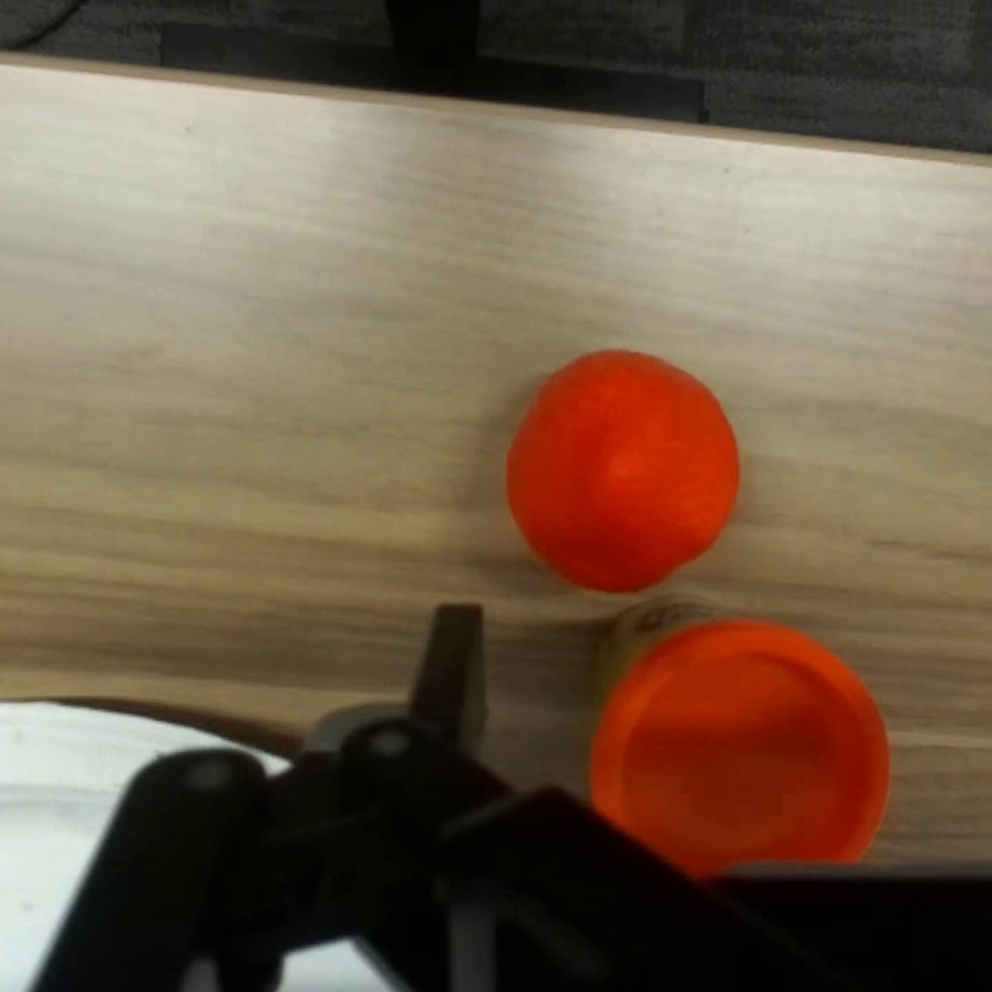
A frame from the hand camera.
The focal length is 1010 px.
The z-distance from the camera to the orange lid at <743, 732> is 170 millimeters.
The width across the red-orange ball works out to 41 millimeters.
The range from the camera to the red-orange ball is 166 millimeters.
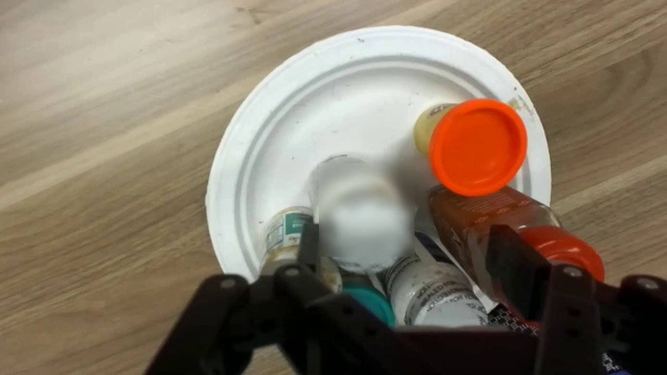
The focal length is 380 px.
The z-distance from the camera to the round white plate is 234 millimeters.
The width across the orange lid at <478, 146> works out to 51 millimeters.
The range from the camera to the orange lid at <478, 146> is 197 millimeters.
